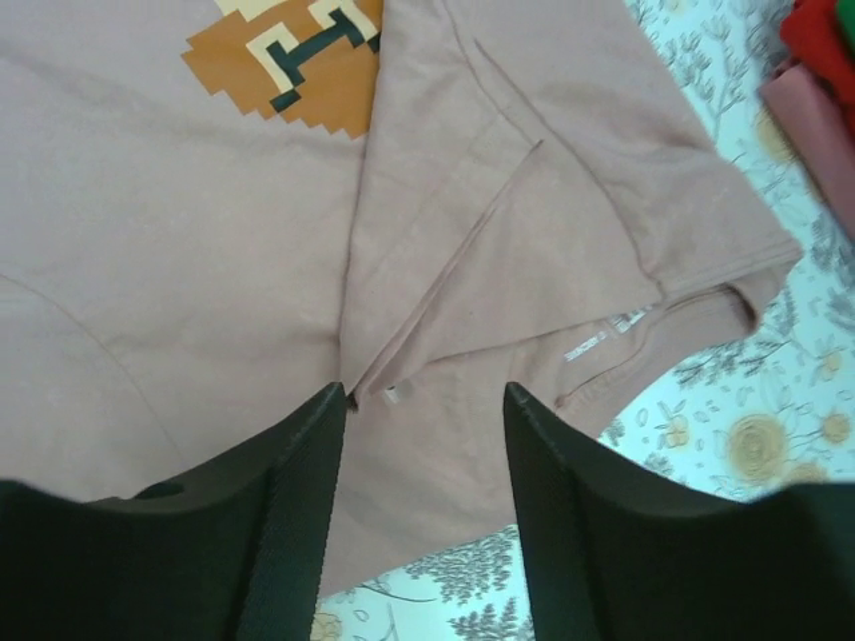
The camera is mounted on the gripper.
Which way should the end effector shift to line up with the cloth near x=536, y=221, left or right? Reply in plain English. Aligning the TCP with the cloth near x=536, y=221 requires a shift to the right.
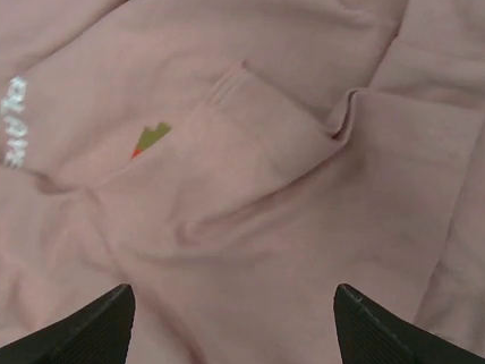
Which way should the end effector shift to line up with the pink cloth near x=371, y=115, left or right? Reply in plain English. Aligning the TCP with the pink cloth near x=371, y=115 requires a shift to the right.
